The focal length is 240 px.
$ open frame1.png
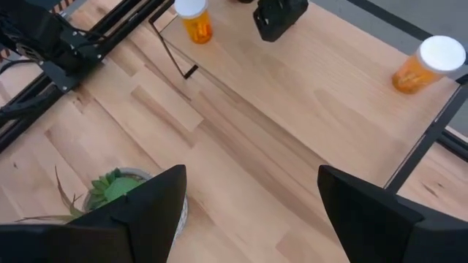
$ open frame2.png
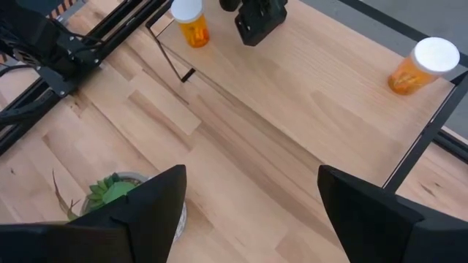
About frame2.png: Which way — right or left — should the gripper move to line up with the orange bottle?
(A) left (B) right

(B) right

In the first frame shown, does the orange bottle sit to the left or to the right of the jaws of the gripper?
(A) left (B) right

(B) right

